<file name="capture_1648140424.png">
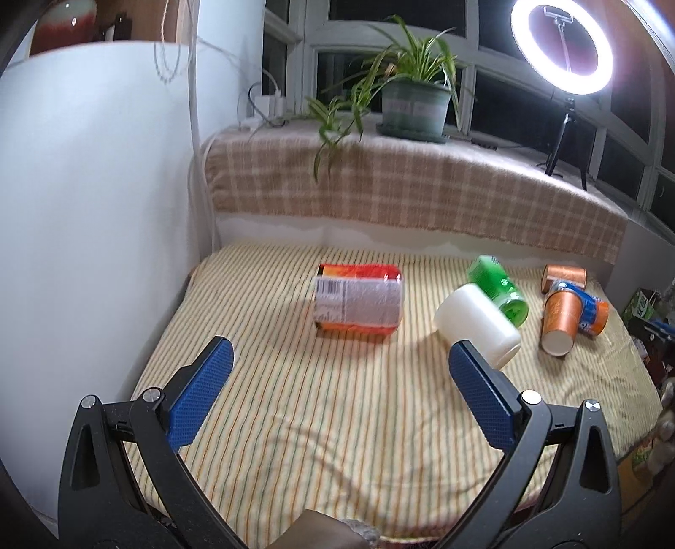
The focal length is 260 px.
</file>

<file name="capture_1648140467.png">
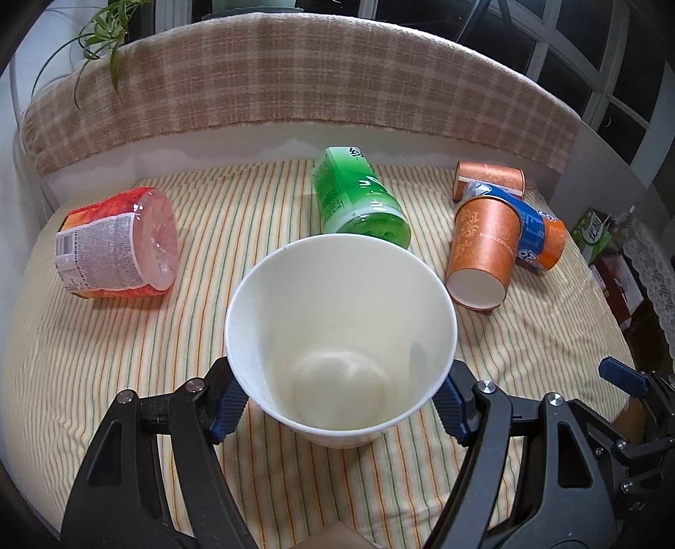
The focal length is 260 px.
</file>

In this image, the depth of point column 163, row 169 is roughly 272 millimetres.
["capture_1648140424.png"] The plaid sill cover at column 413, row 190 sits 386 millimetres from the camera.
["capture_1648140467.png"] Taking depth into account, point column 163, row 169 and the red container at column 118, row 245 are 214 millimetres apart.
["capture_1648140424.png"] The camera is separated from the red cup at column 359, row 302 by 272 millimetres.
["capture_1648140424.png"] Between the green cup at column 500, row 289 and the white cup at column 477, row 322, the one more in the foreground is the white cup.
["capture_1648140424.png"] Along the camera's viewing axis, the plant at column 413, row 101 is 382 millimetres out.
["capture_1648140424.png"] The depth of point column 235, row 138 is 386 millimetres.
